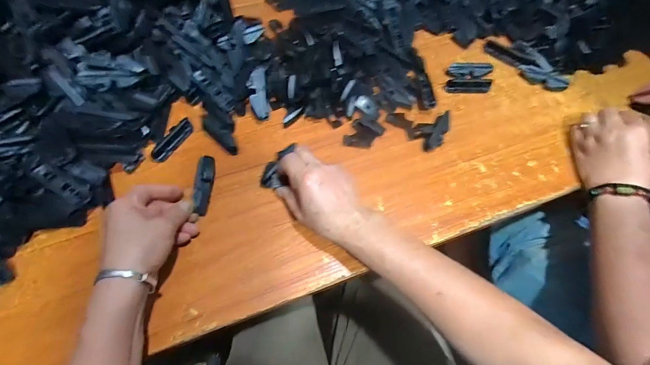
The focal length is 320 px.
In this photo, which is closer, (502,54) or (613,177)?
(613,177)

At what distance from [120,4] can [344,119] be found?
32.7 centimetres

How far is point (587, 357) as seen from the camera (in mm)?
243

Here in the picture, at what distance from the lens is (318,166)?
0.357 meters

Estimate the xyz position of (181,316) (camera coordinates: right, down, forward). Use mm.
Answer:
(-158, 148, 351)

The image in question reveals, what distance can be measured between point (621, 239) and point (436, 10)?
441 mm

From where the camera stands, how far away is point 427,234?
40.1 centimetres

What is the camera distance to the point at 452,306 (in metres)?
0.290

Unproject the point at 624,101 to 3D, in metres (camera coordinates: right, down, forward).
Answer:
(0.473, -0.129, 0.503)

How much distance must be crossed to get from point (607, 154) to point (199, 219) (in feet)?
1.735

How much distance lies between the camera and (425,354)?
44.8 cm

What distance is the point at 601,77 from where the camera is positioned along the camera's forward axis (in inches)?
20.66

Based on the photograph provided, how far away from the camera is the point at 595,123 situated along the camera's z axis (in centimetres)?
44.0

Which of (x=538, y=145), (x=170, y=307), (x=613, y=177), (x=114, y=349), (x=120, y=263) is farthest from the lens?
(x=538, y=145)

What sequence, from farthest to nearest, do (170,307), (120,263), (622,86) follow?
(622,86) → (170,307) → (120,263)

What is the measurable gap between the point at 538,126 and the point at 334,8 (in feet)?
1.251

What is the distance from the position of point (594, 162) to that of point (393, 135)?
0.867 ft

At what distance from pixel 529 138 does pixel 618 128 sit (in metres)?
0.099

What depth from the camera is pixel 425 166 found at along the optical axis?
44.5cm

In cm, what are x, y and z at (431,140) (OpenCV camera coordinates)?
(15.1, -6.1, 45.5)

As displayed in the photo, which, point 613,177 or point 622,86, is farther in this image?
point 622,86

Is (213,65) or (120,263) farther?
(213,65)

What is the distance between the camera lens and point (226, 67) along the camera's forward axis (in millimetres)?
470
